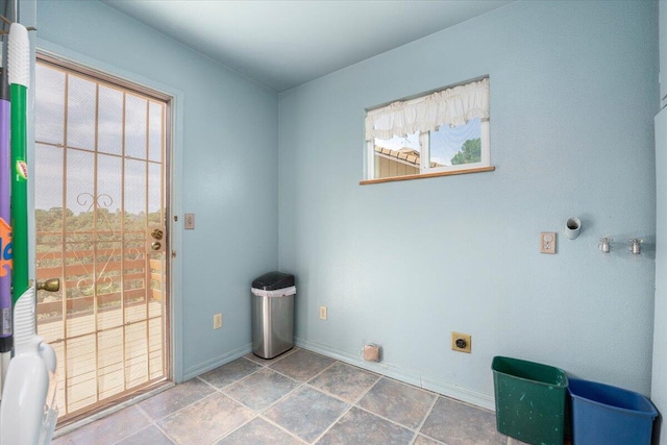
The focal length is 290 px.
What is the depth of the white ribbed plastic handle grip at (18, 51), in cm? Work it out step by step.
Edges: (19, 23), (19, 85)
Real size ~ 13.7 cm
Apparent size = 85 - 23 = 62 px
Depth = focal length * real size / apparent size = 290 * 13.7 / 62 = 64.1 cm
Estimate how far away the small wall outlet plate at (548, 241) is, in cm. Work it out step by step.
Edges: (548, 231), (548, 254)
Real size ~ 12.3 cm
Apparent size = 254 - 231 = 23 px
Depth = focal length * real size / apparent size = 290 * 12.3 / 23 = 155.1 cm
